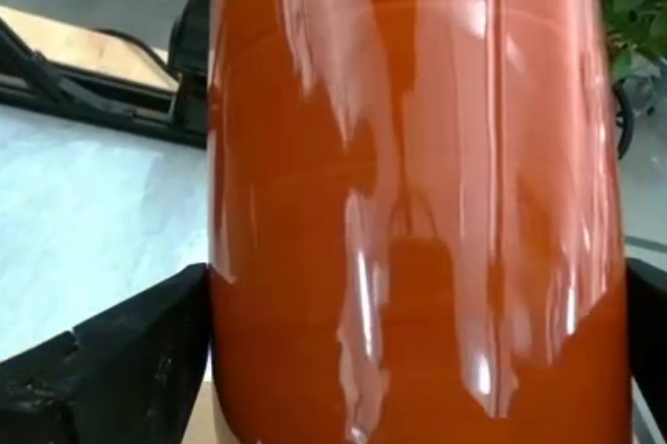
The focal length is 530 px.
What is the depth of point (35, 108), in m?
0.531
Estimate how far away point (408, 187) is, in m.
0.074
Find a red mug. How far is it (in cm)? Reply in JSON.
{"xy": [420, 175], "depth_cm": 7.4}
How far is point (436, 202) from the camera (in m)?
0.074
